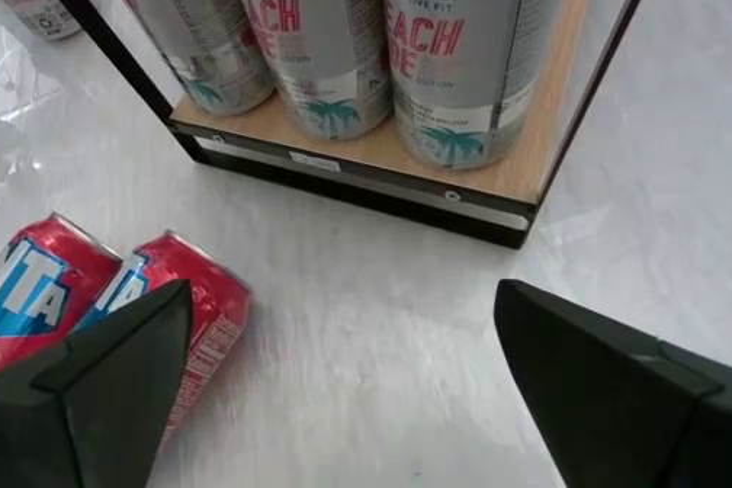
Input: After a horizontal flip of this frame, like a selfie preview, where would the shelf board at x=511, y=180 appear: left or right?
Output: Left.
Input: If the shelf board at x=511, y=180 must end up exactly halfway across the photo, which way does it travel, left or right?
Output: Left.
